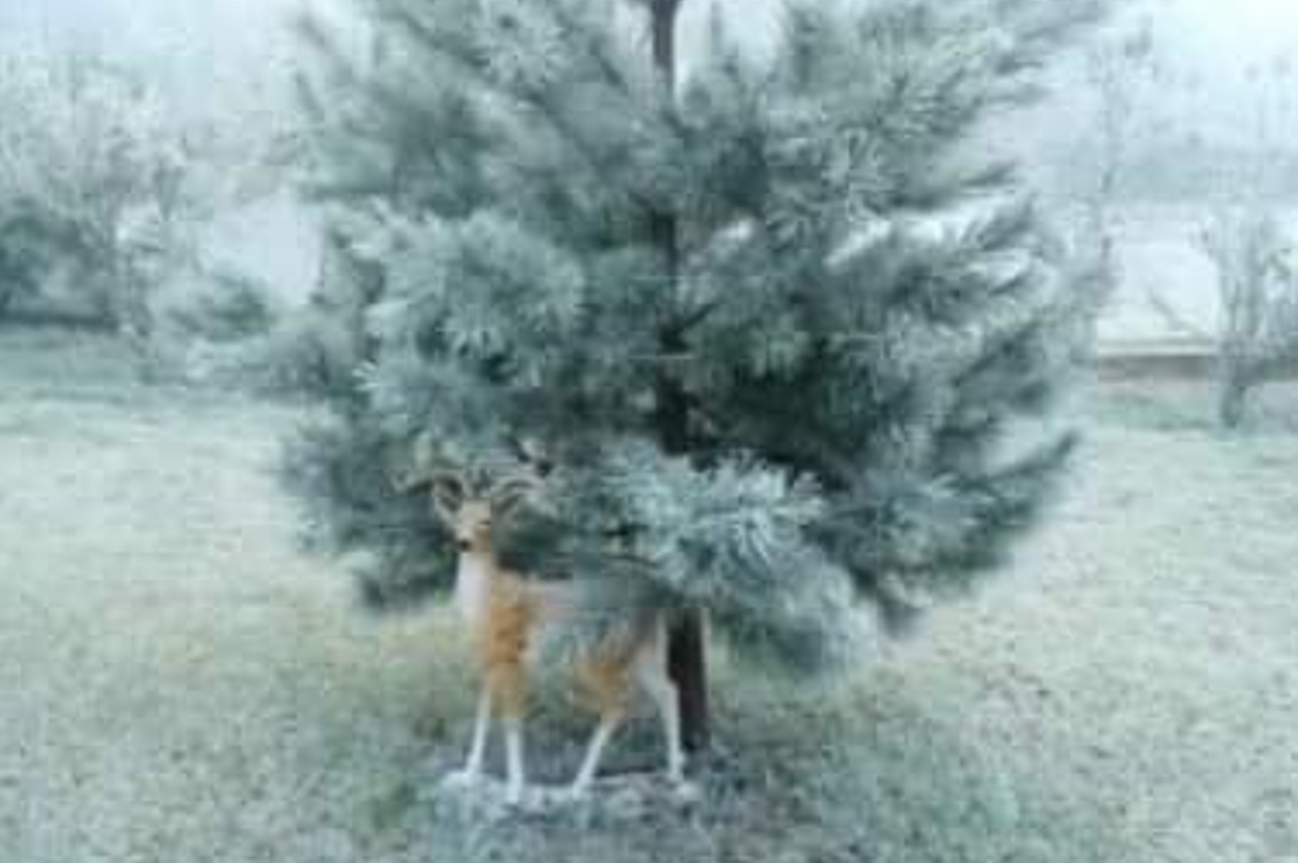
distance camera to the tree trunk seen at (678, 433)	167.8 inches
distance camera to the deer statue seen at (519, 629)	173.5 inches
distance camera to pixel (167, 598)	221.0 inches
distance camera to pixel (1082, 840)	147.2 inches
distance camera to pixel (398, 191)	169.6 inches
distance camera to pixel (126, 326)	211.5 inches
